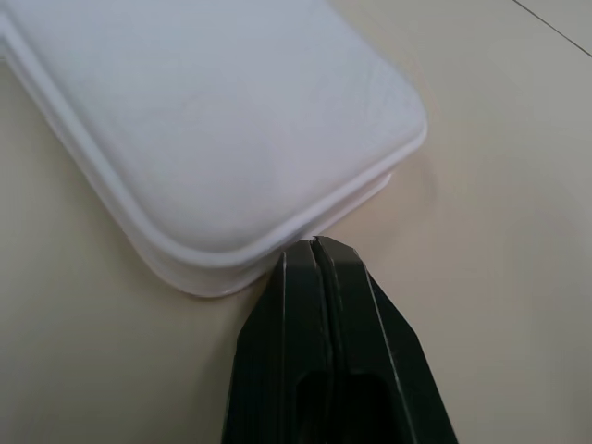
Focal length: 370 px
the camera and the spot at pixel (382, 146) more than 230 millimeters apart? No
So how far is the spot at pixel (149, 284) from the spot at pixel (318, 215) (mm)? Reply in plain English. The spot at pixel (149, 284) and the spot at pixel (318, 215) are 45 millimeters apart.
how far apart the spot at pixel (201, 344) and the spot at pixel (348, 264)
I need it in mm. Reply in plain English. The segment joining the spot at pixel (201, 344) and the spot at pixel (348, 264) has a length of 43 millimeters.
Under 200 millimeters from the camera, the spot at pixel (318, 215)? Yes
